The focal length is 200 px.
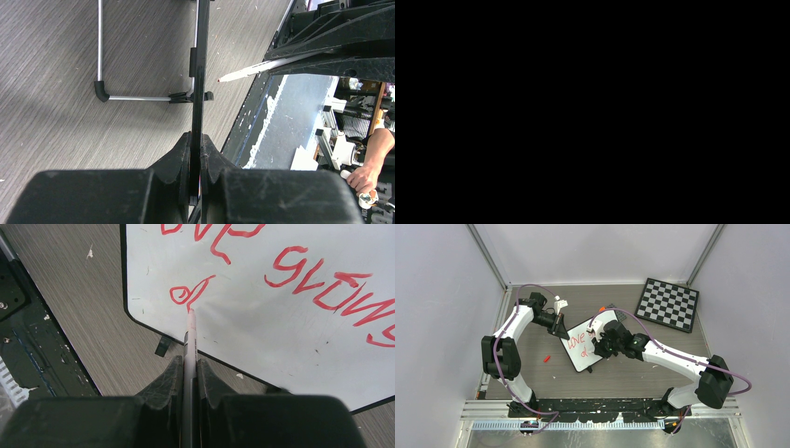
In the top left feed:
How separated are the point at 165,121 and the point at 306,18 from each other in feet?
1.49

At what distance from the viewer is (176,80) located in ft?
1.03

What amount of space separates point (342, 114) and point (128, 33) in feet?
12.40

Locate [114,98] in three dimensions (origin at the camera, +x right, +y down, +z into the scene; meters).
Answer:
(-0.104, -0.018, 0.250)

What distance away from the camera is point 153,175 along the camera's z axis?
0.03m

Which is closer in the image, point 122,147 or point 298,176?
point 298,176

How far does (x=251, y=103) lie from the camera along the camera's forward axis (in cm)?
46.5

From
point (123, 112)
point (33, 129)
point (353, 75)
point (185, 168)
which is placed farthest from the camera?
point (123, 112)

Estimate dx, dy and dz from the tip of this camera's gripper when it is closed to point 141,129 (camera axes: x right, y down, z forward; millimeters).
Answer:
(-76, 5, 135)

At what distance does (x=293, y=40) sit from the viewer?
226 millimetres

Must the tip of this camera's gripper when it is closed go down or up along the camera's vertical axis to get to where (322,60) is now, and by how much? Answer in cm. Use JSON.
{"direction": "up", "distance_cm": 6.8}

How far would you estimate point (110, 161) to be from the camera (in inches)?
10.25

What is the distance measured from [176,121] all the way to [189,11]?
0.17 meters

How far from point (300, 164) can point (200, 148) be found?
754 millimetres

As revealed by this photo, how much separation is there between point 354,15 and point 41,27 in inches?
11.59

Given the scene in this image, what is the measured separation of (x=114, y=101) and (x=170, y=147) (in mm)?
118

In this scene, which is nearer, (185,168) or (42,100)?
(185,168)

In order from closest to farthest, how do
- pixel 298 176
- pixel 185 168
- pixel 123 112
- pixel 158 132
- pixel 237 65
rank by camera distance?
pixel 298 176 → pixel 185 168 → pixel 123 112 → pixel 158 132 → pixel 237 65

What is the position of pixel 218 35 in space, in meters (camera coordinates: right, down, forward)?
(0.038, -0.139, 0.363)

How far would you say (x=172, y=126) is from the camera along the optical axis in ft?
1.05

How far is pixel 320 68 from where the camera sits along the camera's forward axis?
0.20 metres

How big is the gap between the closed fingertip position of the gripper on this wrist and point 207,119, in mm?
226

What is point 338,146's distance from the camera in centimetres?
100.1

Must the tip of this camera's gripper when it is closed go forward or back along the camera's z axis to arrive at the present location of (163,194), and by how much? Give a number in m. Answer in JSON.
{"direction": "back", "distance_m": 0.107}

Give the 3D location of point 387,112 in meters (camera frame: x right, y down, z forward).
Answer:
(2.420, -0.009, 2.533)

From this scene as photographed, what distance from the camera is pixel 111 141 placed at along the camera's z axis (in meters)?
0.26
